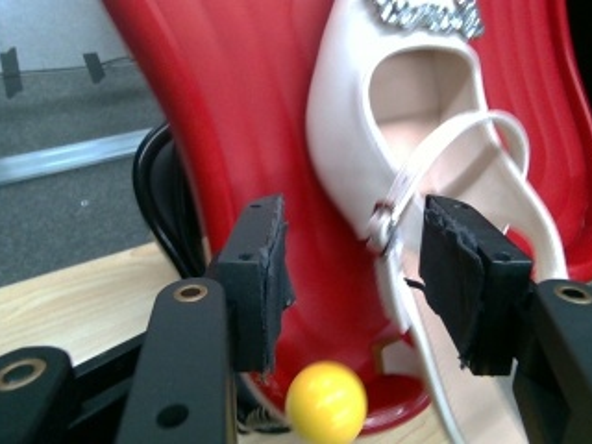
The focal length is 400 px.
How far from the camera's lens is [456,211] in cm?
9.8

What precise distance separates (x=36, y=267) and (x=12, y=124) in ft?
1.644

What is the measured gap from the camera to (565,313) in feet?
0.213

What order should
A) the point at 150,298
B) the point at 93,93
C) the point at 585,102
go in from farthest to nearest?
1. the point at 93,93
2. the point at 150,298
3. the point at 585,102

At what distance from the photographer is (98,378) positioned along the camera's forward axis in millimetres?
69

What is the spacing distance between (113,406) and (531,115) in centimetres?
29.1

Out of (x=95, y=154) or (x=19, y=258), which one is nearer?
(x=19, y=258)

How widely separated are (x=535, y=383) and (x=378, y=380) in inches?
5.57

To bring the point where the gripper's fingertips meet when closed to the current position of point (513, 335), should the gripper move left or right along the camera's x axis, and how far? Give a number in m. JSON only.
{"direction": "right", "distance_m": 0.029}

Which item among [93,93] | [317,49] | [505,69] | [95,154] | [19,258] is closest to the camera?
[317,49]

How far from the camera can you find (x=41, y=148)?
1.266m

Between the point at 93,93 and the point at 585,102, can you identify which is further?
the point at 93,93

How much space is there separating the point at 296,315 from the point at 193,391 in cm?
14.8

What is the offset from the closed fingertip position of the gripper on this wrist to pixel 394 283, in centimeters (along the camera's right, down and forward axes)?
(2.9, 2.6, 6.7)

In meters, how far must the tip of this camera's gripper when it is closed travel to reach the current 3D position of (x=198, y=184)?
0.083

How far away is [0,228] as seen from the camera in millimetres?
1129

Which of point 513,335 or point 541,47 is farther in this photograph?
point 541,47

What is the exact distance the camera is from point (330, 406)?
0.153 m

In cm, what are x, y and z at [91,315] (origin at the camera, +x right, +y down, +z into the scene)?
(-23.7, 10.9, 47.6)

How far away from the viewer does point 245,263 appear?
0.078 meters

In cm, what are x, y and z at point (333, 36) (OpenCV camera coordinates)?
(1.7, -8.4, 18.0)

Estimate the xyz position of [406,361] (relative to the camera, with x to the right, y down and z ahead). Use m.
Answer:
(0.055, 0.070, 0.199)

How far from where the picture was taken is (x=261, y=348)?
0.269 ft

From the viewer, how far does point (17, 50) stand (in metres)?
1.421

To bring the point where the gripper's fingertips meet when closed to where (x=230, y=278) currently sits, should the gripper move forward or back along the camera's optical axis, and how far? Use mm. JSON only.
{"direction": "back", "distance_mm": 32}

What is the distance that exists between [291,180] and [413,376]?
0.116 m

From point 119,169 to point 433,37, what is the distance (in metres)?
1.261
